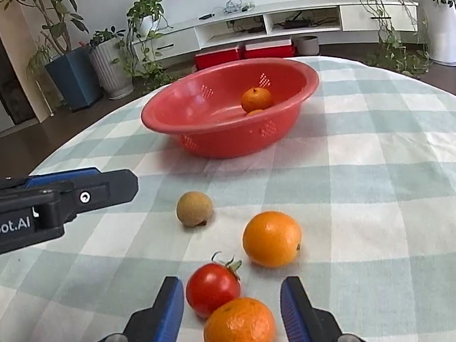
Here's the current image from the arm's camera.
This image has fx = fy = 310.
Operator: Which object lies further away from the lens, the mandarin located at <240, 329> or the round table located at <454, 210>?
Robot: round table
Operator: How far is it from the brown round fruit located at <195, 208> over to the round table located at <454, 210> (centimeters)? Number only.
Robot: 20.2
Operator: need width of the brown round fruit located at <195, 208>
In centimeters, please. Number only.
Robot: 3.0
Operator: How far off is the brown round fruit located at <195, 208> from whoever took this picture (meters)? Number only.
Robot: 0.234
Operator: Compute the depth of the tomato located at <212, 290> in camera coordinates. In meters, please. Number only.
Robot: 0.168
